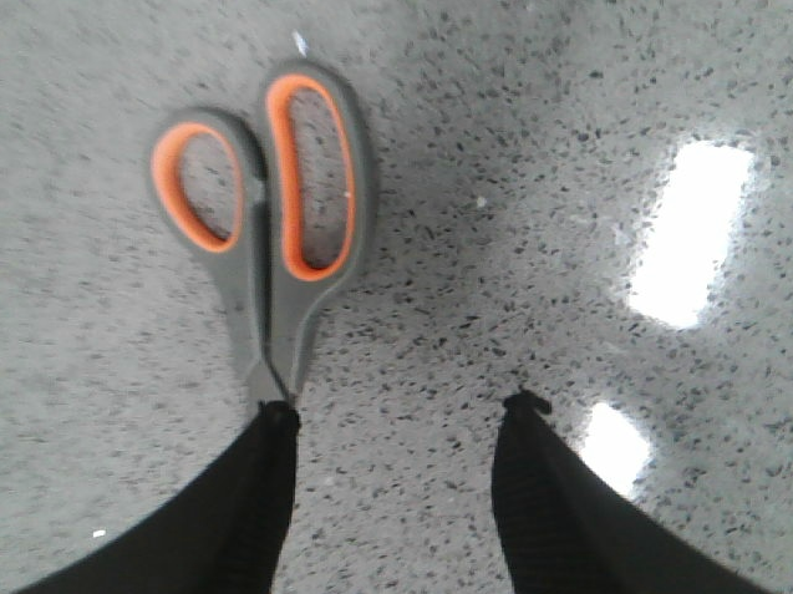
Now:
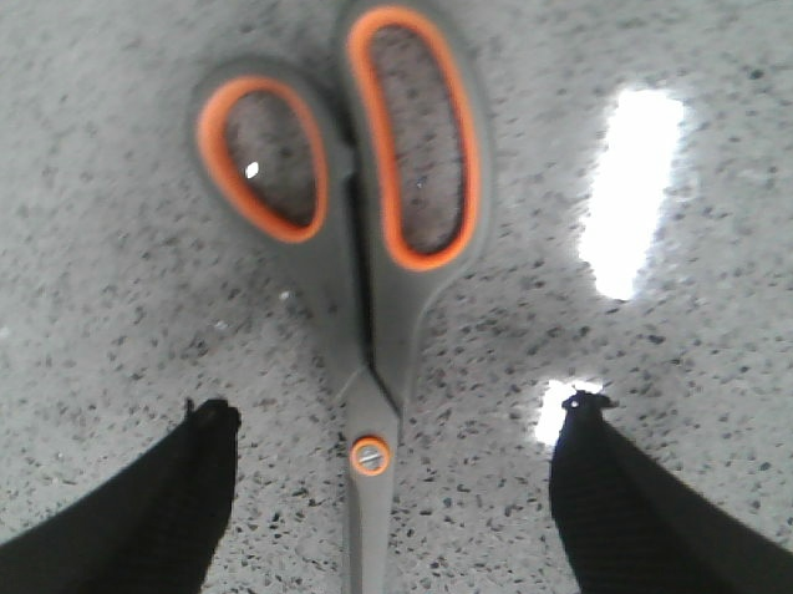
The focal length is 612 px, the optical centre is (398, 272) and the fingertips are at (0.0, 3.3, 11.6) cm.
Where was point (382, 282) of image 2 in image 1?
[279, 289]
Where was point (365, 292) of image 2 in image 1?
[267, 296]
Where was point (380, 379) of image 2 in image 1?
[274, 369]
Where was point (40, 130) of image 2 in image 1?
[48, 156]
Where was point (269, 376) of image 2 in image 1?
[195, 363]
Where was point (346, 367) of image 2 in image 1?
[247, 357]
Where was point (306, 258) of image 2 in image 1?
[224, 266]
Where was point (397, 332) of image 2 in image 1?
[288, 331]
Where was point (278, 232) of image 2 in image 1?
[205, 244]
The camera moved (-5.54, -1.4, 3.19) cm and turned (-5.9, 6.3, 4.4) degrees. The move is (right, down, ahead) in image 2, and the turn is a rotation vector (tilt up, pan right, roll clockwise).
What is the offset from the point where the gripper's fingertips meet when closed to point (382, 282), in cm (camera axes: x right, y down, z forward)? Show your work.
Same point in image 1: (279, 289)
Lens distortion: small
With the camera's turn undone = (279, 289) rotated by (5.9, -6.3, -4.4) degrees = (206, 237)
Parallax in x = 206 − 382 = -176 px
Pixels from centre = 206 − 398 = -192 px
Depth = (focal length × move right − pixels from centre × move ahead) / parallax = (612 × (-5.54) − (-192) × 3.19) / (-176) = (-3390.48 − (-612.48)) / (-176) = -2778 / (-176) = 15.8 cm
Right of the camera = (x − centre x) × depth / focal length = (382 − 398) × 15.8 / 612 = -0.4 cm
Down from the camera = (y − centre y) × depth / focal length = (282 − 272) × 15.8 / 612 = 0.3 cm
Offset = (right, down, depth) − fingertips = (-0.4, 0.3, 15.8) − (0.0, 3.3, 11.6) = (-0.4, -3.0, 4.2) cm
Would closing now pinch that exact spot? no
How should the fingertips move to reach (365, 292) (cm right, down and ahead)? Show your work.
Same point in image 1: (267, 296)
Lens distortion: small
With the camera's turn undone = (267, 296) rotated by (5.9, -6.3, -4.4) degrees = (194, 246)
Parallax in x = 194 − 365 = -171 px
Pixels from centre = 194 − 398 = -204 px
Depth = (focal length × move right − pixels from centre × move ahead) / parallax = (612 × (-5.54) − (-204) × 3.19) / (-171) = (-3390.48 − (-650.76)) / (-171) = -2739.72 / (-171) = 16.0 cm
Right of the camera = (x − centre x) × depth / focal length = (365 − 398) × 16.0 / 612 = -0.9 cm
Down from the camera = (y − centre y) × depth / focal length = (292 − 272) × 16.0 / 612 = 0.5 cm
Offset = (right, down, depth) − fingertips = (-0.9, 0.5, 16.0) − (0.0, 3.3, 11.6) = (-0.9, -2.8, 4.4) cm
Would closing now pinch that exact spot? no
